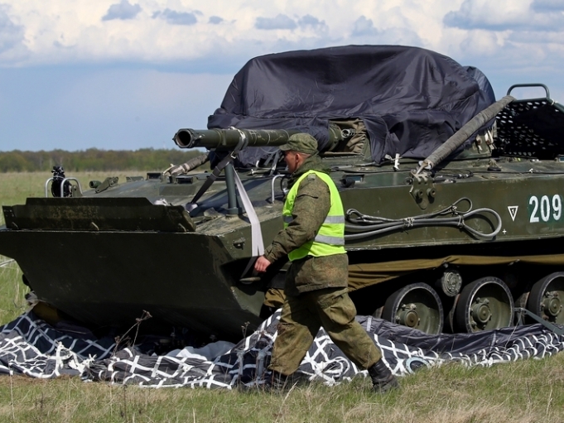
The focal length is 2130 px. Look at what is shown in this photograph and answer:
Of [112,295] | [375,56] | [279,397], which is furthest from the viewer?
[375,56]

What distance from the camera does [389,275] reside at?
16.3 metres

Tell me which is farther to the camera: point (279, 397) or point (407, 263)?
point (407, 263)

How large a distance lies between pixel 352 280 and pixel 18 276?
34.9 feet

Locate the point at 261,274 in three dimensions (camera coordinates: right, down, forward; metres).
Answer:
(-0.15, 0.45, 15.28)

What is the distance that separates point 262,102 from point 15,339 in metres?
3.39

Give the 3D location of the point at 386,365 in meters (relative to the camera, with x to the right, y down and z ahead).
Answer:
(0.68, 1.00, 13.83)

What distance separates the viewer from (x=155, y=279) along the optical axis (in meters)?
15.4

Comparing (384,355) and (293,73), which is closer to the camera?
(384,355)

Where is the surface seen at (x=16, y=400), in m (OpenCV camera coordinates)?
(-1.75, 1.25, 14.05)

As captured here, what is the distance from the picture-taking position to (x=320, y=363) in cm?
1509

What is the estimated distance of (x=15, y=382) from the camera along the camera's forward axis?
51.2ft

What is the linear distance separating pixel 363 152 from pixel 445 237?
62.9 inches

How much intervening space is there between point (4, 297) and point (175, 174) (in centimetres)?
496

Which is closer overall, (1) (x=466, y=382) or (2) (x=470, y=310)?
(1) (x=466, y=382)

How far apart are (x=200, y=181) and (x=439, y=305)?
7.28 feet

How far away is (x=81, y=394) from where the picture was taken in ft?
46.5

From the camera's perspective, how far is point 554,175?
18.7 meters

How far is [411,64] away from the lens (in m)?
19.3

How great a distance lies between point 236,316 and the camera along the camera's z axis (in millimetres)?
15564

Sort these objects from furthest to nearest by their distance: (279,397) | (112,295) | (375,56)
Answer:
1. (375,56)
2. (112,295)
3. (279,397)

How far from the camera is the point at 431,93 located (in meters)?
19.2

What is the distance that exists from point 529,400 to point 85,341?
5.52 metres
